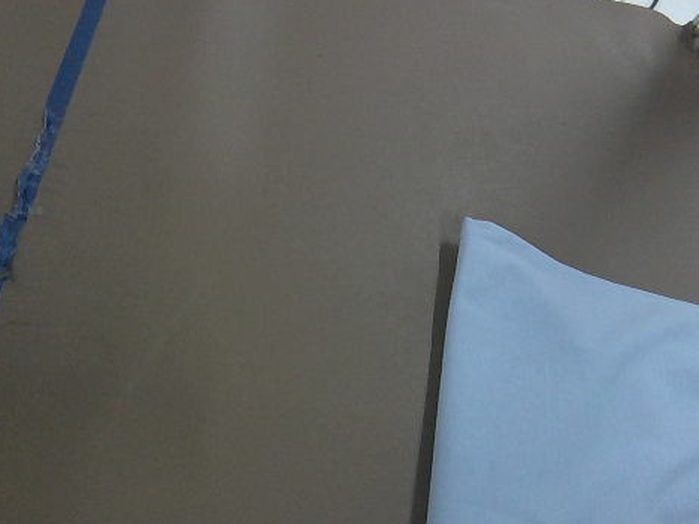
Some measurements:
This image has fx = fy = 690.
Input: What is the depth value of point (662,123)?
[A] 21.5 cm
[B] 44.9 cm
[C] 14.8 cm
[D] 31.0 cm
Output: [B] 44.9 cm
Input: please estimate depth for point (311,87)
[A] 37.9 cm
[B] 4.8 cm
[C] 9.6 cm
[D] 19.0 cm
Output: [A] 37.9 cm
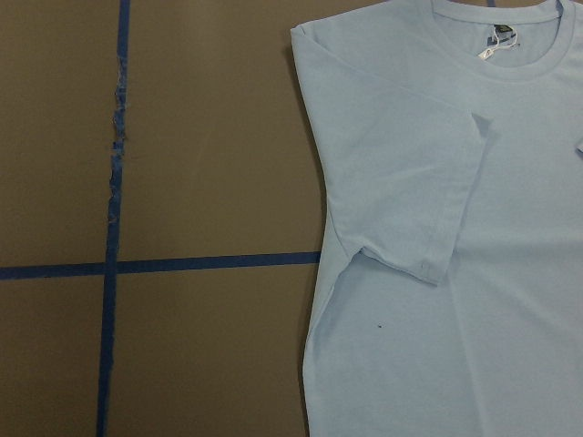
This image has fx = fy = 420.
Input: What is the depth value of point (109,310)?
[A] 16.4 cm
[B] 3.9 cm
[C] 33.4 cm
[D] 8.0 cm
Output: [C] 33.4 cm
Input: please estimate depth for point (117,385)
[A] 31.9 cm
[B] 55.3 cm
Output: [A] 31.9 cm
